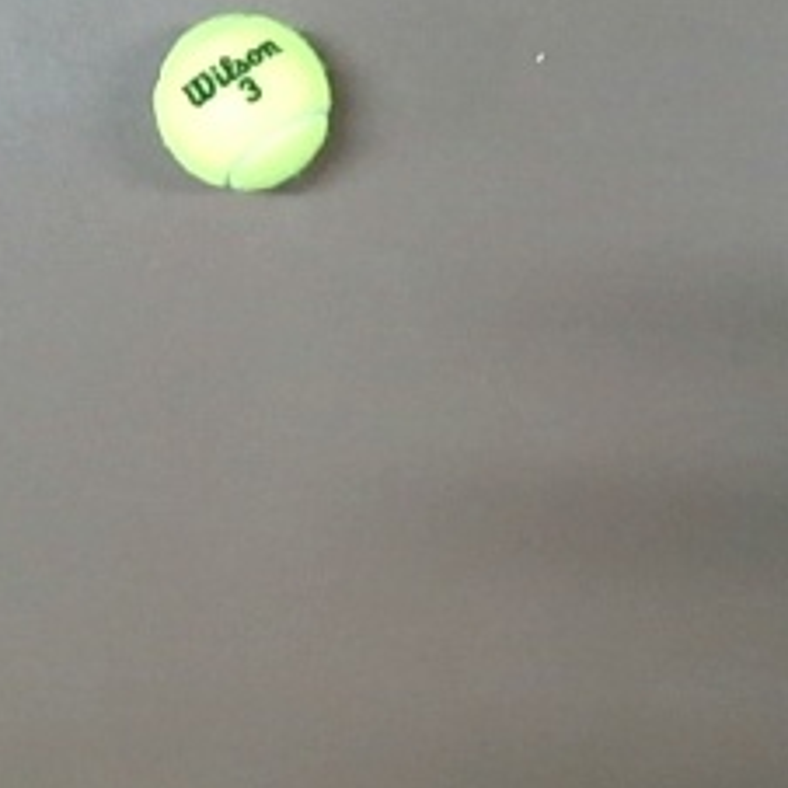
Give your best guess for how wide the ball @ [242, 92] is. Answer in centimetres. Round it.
7 centimetres.
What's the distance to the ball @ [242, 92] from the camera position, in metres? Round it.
0.51 metres.
